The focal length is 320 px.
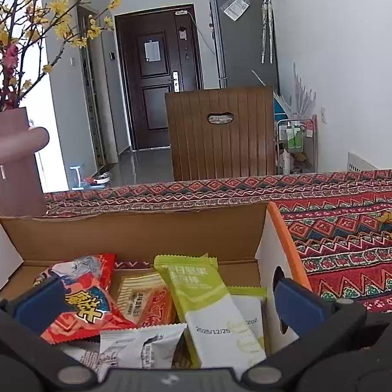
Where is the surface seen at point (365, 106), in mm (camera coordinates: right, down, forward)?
(722, -378, 1204)

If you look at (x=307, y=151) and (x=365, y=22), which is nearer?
(x=365, y=22)

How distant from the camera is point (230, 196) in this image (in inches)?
21.89

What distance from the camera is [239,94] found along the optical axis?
1117mm

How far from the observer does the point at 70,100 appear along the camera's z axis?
2.90 m

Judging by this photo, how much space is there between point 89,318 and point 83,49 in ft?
12.05

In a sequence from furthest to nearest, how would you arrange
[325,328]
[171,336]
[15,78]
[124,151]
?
1. [124,151]
2. [15,78]
3. [171,336]
4. [325,328]

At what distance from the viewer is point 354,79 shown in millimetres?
1263

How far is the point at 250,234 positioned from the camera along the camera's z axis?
33.3cm

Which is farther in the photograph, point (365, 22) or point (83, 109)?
point (83, 109)

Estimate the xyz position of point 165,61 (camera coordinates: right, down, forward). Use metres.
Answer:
(-0.424, -1.966, 4.421)

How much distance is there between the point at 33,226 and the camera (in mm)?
348

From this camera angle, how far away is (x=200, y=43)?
426.4 centimetres

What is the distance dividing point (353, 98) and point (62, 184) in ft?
8.07

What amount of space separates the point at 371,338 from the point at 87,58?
12.852 ft

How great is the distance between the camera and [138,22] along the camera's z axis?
13.660 feet

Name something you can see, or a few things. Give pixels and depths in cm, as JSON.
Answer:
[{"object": "white packet", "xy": [140, 347], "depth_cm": 17.1}, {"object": "red packet", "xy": [84, 303], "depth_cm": 24.4}, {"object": "box", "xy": [136, 234], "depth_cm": 34.0}]

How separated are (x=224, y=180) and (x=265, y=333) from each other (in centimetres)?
41.8
